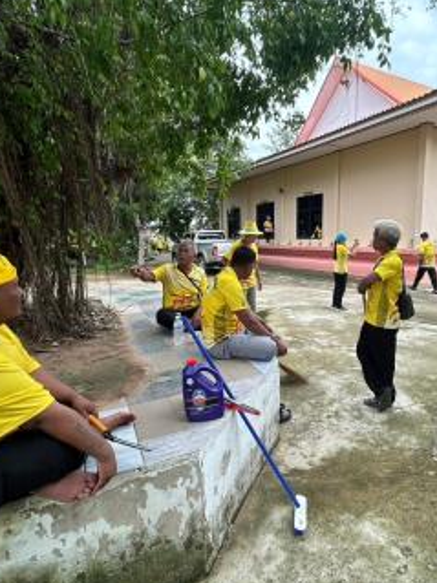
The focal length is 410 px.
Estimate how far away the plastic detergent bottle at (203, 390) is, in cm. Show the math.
Endpoints: (194, 358), (202, 422)
Actual size ≈ 34.3 cm
Apparent size = √((202 − 194)² + (422 − 358)²) = 64 px
Depth = focal length × actual size ÷ apparent size = 410 × 34.3 ÷ 64 = 219.7 cm
